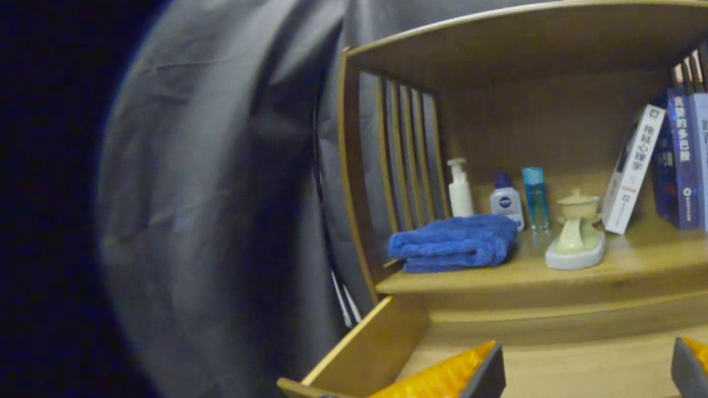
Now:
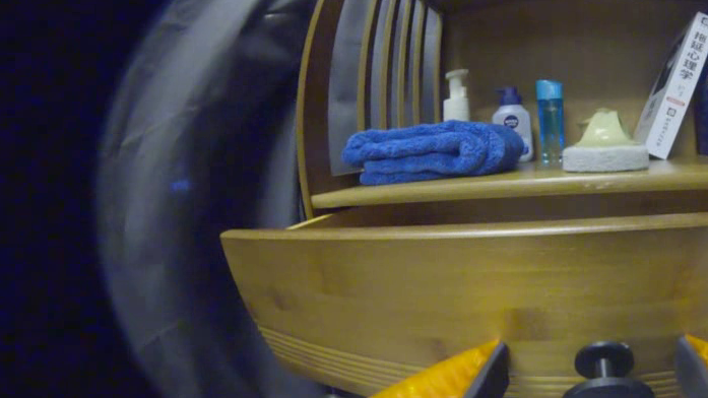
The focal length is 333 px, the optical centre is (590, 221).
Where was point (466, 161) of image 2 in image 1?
[482, 259]
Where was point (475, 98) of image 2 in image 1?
[474, 180]
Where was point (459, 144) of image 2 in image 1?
[476, 249]
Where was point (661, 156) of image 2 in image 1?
[620, 232]
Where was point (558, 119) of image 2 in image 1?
[542, 199]
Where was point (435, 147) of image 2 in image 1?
[459, 251]
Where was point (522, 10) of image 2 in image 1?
[503, 92]
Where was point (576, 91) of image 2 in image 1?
[555, 168]
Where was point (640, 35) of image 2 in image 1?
[605, 110]
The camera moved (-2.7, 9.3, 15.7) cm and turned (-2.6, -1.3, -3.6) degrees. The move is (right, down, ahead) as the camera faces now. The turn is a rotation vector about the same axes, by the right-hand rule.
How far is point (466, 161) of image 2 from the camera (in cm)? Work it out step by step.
Match in image 1: (482, 259)
Lens distortion: too large to triangulate
Depth by eye ≈ 28.8 cm
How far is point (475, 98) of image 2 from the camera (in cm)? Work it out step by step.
Match in image 1: (474, 180)
Lens distortion: too large to triangulate
Depth by eye ≈ 55.1 cm
